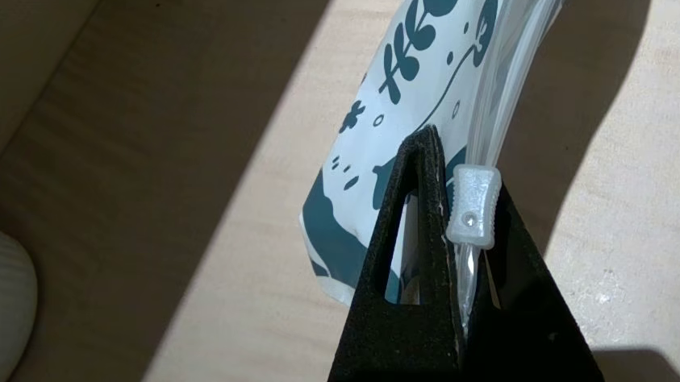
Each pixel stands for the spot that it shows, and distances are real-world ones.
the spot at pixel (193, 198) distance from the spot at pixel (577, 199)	16 cm.
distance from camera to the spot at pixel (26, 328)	24 cm.
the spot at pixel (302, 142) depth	23 cm.
